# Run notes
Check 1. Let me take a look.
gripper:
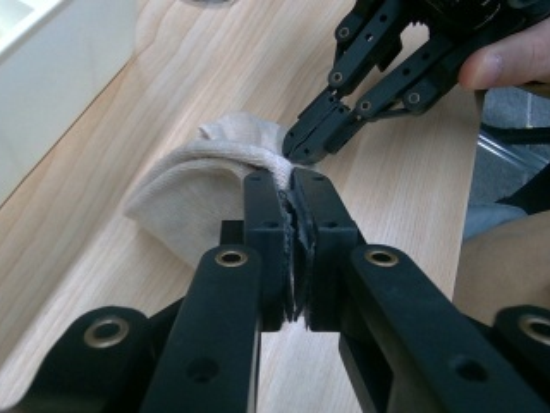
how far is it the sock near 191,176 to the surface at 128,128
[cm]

8.2 centimetres

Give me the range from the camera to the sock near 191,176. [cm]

14.0 centimetres

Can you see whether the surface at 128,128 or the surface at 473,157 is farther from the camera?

the surface at 473,157

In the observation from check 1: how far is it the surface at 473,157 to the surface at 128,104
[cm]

23.2 centimetres

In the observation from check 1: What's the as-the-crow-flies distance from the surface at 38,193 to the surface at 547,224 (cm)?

30.9 centimetres

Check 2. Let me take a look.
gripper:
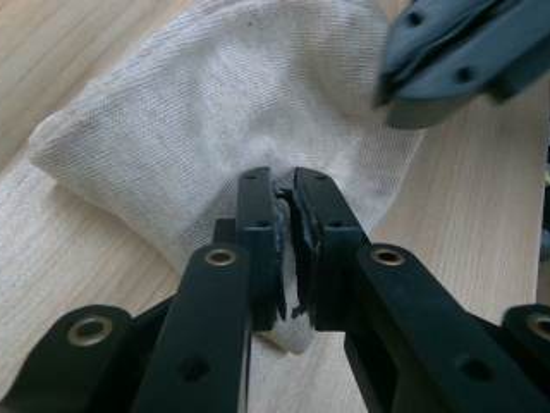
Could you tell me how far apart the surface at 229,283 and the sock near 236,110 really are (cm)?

5.3 centimetres

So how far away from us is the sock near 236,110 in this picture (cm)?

9.8 centimetres

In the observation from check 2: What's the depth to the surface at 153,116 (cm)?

8.0 centimetres

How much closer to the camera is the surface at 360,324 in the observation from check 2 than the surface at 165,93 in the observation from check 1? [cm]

14.5 centimetres

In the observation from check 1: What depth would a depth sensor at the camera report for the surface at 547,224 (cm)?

25.9 centimetres

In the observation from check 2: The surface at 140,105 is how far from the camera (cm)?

7.8 centimetres

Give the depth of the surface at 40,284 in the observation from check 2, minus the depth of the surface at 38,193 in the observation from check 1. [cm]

-8.3 centimetres

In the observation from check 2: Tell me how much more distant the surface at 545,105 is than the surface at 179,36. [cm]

13.8 centimetres

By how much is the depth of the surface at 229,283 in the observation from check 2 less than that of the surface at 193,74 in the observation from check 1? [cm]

16.5 centimetres

